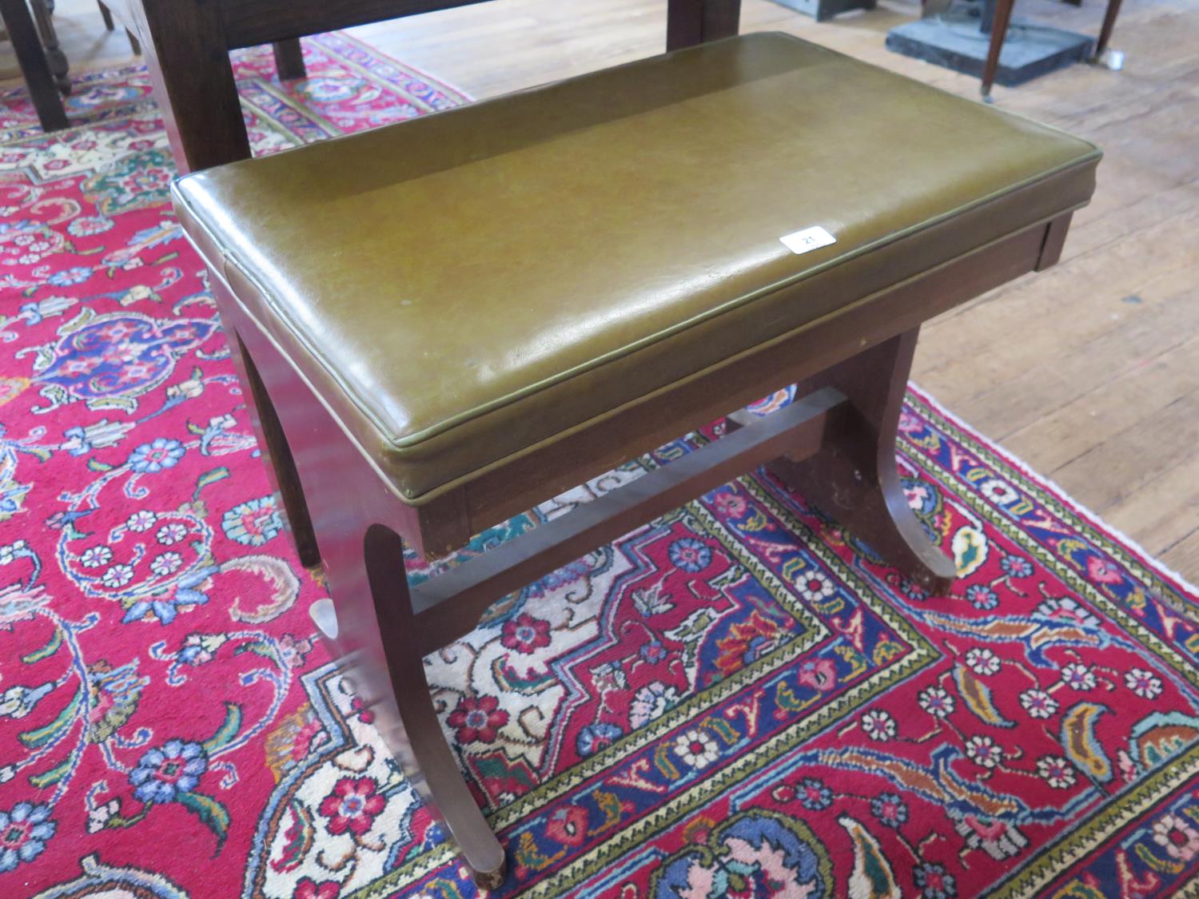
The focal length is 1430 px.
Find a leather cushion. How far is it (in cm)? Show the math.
Pixel: (606, 235)
Opposite edges: (246, 307), (1095, 149)
Size in the image = sqrt((1095 - 246)^2 + (307 - 149)^2) = 864 px
True size ≈ 53.2 cm
Distance from the camera = focal length * true size / size in the image = 1430 * 53.2 / 864 = 88.1 cm
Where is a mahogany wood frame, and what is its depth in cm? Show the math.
Pixel: (457, 597)
Opposite edges: (313, 609), (1057, 256)
Size in the image = sqrt((1057 - 313)^2 + (609 - 256)^2) = 823 px
True size ≈ 56.9 cm
Distance from the camera = focal length * true size / size in the image = 1430 * 56.9 / 823 = 98.9 cm
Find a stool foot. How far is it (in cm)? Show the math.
Pixel: (872, 465)
Opposite edges: (853, 357), (927, 590)
Size in the image = sqrt((927 - 853)^2 + (590 - 357)^2) = 244 px
True size ≈ 20.2 cm
Distance from the camera = focal length * true size / size in the image = 1430 * 20.2 / 244 = 118.4 cm
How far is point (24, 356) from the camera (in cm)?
148.2
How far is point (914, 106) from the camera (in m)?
1.000
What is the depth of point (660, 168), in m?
0.928
